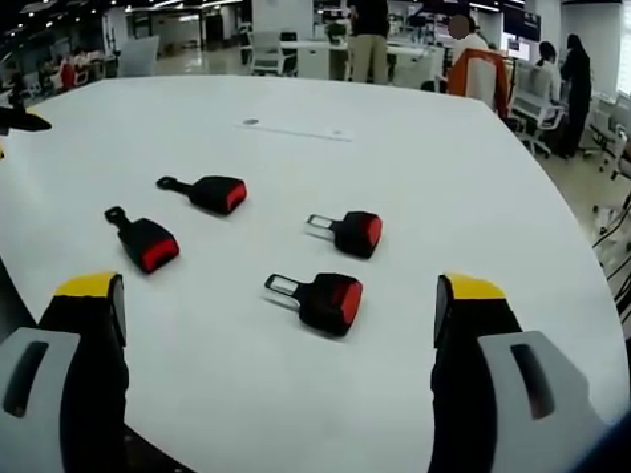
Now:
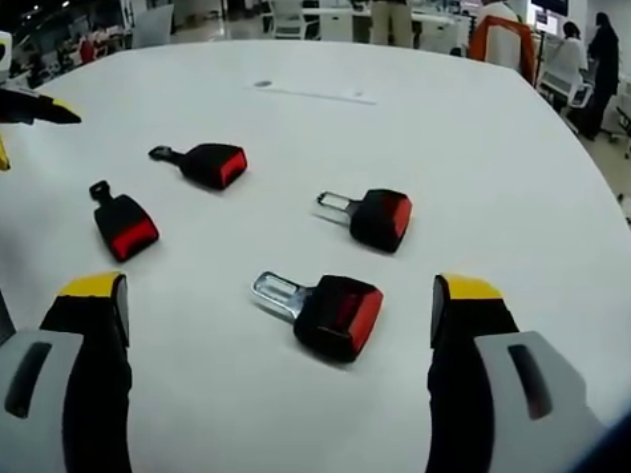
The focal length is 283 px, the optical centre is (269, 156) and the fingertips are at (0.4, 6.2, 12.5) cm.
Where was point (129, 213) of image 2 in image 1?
[152, 233]
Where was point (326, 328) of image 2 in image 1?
[323, 307]
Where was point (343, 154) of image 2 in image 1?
[326, 185]
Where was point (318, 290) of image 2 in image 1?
[314, 284]
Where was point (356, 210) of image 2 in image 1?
[338, 228]
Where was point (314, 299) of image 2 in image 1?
[312, 290]
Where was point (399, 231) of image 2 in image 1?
[372, 242]
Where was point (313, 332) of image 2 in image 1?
[314, 311]
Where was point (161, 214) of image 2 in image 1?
[179, 234]
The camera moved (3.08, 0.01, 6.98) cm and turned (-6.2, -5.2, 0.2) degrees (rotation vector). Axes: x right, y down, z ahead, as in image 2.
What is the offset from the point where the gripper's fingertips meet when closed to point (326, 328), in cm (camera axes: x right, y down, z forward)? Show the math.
Match in image 1: (323, 307)
Lens distortion: large, but it has little effect on this depth
Without the rotation = (323, 307) rotated by (6.2, 5.2, -0.2) degrees = (347, 272)
Parallax in y = 272 − 328 = -56 px
Pixels from centre = 272 − 156 = 116 px
Depth = (focal length × move down − pixels from centre × move ahead) / parallax = (283 × 0.01 − 116 × 6.98) / (-56) = (2.83 − 809.68) / (-56) = -806.85 / (-56) = 14.4 cm
Right of the camera ≈ 3.4 cm
Down from the camera ≈ 10.3 cm
Offset = (right, down, depth) − fingertips = (3.4, 10.3, 14.4) − (0.4, 6.2, 12.5) = (3.0, 4.1, 1.9) cm
Would the fingertips close on that exact spot? no
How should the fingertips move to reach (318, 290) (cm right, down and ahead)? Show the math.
Match in image 1: (314, 284)
Lens distortion: large, but it has little effect on this depth
Without the rotation = (314, 284) rotated by (6.2, 5.2, -0.2) degrees = (339, 250)
Parallax in y = 250 − 290 = -40 px
Pixels from centre = 250 − 156 = 94 px
Depth = (focal length × move down − pixels from centre × move ahead) / parallax = (283 × 0.01 − 94 × 6.98) / (-40) = (2.83 − 656.12) / (-40) = -653.29 / (-40) = 16.3 cm
Right of the camera ≈ 3.1 cm
Down from the camera ≈ 8.5 cm
Offset = (right, down, depth) − fingertips = (3.1, 8.5, 16.3) − (0.4, 6.2, 12.5) = (2.7, 2.3, 3.8) cm
Would the fingertips close on that exact spot? no
